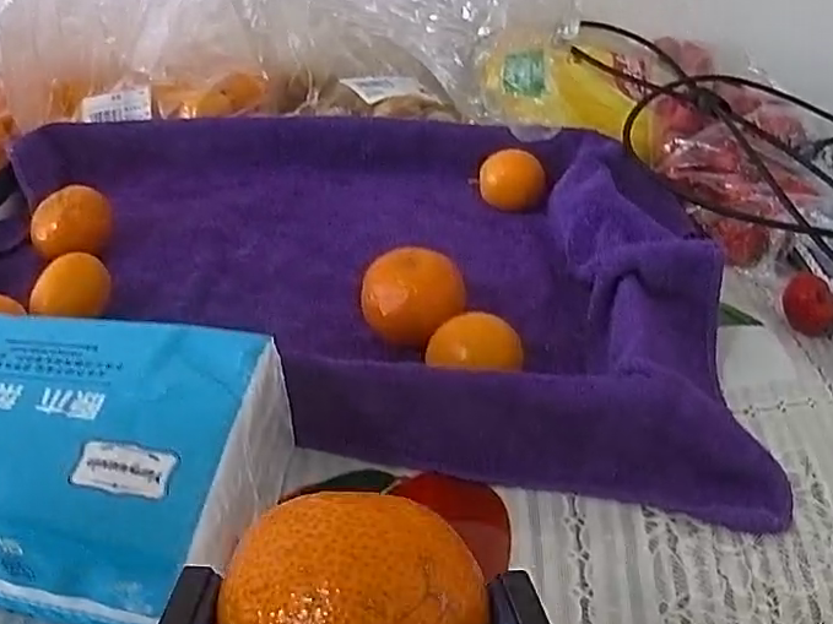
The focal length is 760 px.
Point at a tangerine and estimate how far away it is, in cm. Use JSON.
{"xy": [411, 291], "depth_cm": 28.4}
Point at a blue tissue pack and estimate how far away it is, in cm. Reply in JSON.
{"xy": [43, 468], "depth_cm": 18.7}
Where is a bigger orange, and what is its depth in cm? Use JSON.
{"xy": [350, 601], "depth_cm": 9.9}
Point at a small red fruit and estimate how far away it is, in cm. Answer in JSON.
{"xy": [806, 297], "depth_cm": 29.9}
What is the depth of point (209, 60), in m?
0.399
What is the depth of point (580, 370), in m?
0.281
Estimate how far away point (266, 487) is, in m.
0.234
